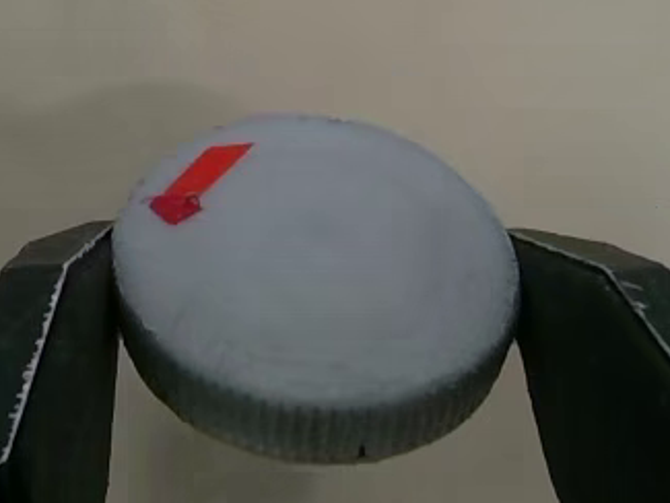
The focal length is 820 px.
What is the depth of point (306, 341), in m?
0.080
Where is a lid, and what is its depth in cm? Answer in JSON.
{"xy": [314, 277], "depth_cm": 8.6}
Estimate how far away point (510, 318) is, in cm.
8.6
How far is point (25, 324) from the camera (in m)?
0.069
